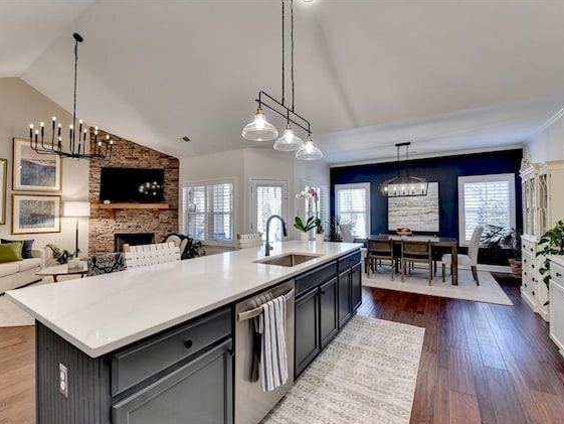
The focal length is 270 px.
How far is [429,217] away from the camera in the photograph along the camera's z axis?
661cm

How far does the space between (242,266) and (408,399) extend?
62.2 inches

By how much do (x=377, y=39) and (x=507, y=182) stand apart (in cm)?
497

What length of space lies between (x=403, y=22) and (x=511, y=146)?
4.76m

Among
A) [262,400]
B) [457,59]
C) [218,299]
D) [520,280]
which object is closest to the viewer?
[218,299]

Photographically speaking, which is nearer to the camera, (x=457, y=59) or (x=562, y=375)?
(x=562, y=375)

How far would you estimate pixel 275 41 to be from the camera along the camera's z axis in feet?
10.6

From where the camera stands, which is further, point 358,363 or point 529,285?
point 529,285

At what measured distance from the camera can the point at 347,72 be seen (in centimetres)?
339

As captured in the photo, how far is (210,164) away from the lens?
20.9ft

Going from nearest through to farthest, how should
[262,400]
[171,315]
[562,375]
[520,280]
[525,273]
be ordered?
1. [171,315]
2. [262,400]
3. [562,375]
4. [525,273]
5. [520,280]

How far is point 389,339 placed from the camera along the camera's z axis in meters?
2.89

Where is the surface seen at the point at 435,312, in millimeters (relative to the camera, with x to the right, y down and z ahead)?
(2089, 1362, 3654)

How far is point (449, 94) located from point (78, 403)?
427cm

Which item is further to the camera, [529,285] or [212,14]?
[529,285]

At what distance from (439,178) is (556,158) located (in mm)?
2624

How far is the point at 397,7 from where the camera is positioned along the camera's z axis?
101 inches

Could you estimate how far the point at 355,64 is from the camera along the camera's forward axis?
3261 mm

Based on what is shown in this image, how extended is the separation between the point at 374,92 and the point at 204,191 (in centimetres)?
431

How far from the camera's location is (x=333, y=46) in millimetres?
3109

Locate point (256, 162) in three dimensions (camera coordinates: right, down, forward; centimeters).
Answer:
(-53, -105, 586)

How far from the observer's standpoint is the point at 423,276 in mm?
5615

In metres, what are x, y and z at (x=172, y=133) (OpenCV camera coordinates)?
(-2.27, -1.63, 5.77)
